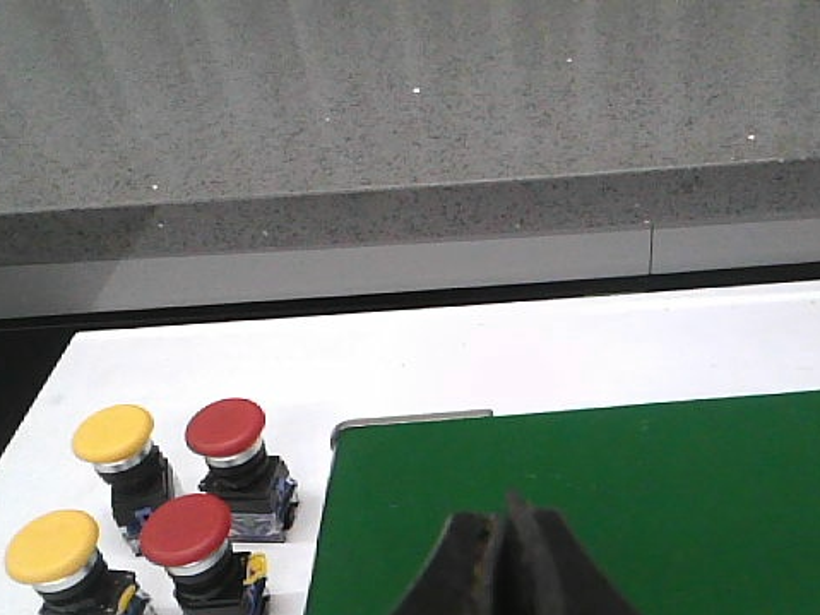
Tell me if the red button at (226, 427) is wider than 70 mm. Nope
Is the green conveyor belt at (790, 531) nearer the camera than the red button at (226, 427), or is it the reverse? The green conveyor belt
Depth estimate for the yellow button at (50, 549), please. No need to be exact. 36 cm
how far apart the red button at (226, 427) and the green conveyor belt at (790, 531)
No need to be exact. 26 cm
